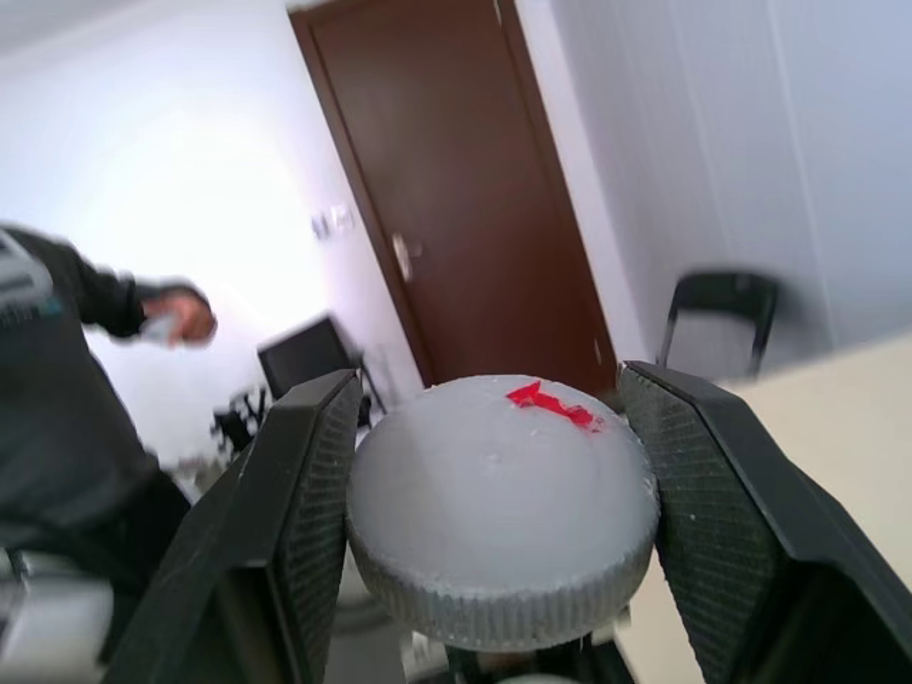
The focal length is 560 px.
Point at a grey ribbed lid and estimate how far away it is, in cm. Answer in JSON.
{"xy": [505, 519], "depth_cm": 7.8}
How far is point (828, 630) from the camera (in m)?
0.060
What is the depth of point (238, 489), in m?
0.064
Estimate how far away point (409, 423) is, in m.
0.096
